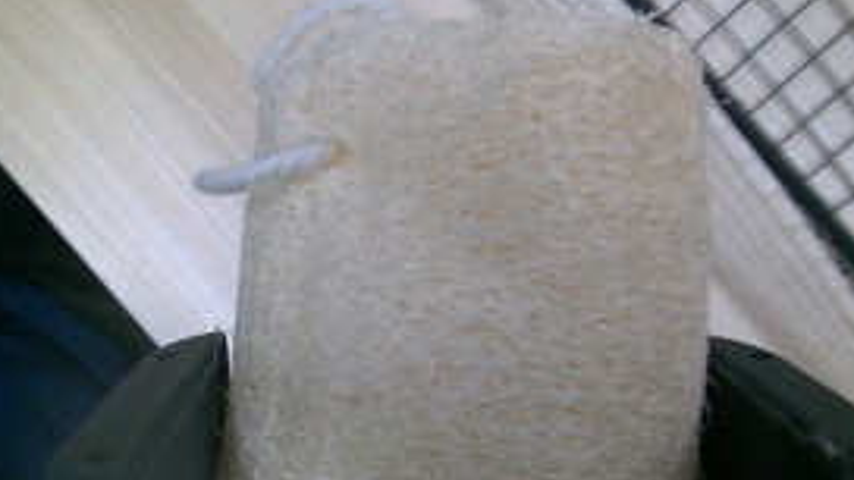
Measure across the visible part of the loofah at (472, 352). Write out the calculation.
Actual span ≈ 4.7 cm
Opposite edges: (233, 352), (704, 352)
Apparent span = 704 − 233 = 471 px
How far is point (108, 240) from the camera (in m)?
0.282
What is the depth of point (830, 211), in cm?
20.9
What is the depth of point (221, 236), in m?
0.268
